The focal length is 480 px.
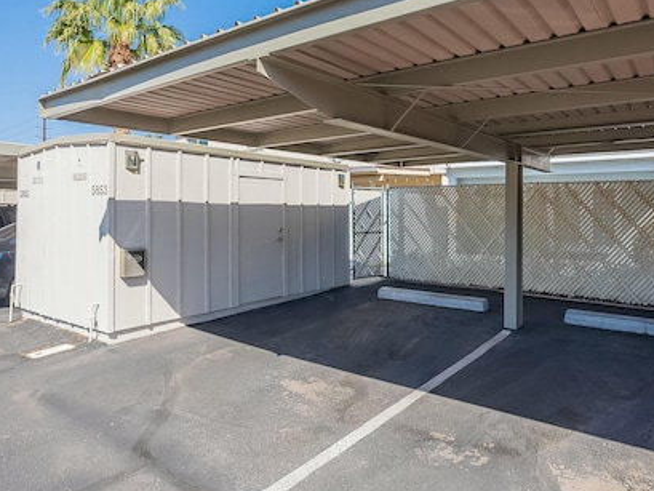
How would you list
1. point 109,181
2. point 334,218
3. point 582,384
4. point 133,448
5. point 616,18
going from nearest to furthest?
point 616,18 → point 133,448 → point 582,384 → point 109,181 → point 334,218

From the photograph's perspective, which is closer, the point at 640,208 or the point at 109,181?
the point at 109,181

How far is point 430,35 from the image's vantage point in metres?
3.08

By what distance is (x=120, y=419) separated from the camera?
4.30 m

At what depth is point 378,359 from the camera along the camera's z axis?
222 inches

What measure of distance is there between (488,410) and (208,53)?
378 cm

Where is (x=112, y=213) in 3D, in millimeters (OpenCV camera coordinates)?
(-2755, -435, 6425)

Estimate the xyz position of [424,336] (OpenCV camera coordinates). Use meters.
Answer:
(1.34, 1.22, 6.45)

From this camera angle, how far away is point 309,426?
13.1 feet

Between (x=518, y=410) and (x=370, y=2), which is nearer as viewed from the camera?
(x=370, y=2)

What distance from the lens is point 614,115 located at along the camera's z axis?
16.2ft

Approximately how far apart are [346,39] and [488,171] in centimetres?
1227

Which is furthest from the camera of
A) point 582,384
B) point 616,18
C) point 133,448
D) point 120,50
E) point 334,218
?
point 120,50

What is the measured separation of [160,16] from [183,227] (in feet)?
27.2

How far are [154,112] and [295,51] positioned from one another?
291cm

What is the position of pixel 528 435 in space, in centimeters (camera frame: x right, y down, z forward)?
(156, 146, 367)

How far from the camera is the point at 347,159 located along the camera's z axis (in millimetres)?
9283

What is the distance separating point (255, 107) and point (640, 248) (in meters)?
7.03

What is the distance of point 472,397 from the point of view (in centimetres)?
444

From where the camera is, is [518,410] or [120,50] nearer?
[518,410]

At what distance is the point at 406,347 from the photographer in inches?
237

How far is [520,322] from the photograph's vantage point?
21.9 ft

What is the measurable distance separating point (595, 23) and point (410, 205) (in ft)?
27.0
